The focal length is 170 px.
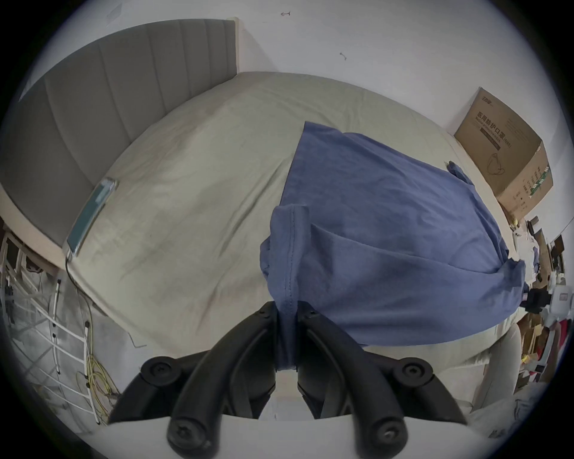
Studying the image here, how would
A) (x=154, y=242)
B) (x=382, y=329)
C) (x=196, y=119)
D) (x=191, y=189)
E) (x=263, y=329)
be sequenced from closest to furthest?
(x=263, y=329) → (x=382, y=329) → (x=154, y=242) → (x=191, y=189) → (x=196, y=119)

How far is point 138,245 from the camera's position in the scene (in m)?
0.161

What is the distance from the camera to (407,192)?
0.792 ft

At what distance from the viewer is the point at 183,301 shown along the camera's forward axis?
138 mm

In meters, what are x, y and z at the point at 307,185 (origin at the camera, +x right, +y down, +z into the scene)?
(0.027, -0.062, 0.228)

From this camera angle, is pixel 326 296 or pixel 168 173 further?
pixel 168 173

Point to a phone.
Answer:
(90, 215)

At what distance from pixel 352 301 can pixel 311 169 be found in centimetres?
19.0

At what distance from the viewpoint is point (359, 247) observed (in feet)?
0.621

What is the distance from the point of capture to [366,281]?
0.171m

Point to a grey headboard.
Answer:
(108,92)

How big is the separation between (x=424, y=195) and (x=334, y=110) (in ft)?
1.079

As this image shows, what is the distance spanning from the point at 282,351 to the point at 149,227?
0.698 feet

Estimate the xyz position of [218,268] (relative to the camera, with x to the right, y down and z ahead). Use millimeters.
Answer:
(-70, 39, 160)

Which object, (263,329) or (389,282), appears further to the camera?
(389,282)

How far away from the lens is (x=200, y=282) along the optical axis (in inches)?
5.90

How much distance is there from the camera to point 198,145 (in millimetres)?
262

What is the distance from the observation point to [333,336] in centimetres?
6.2

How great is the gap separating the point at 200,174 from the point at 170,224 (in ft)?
0.298
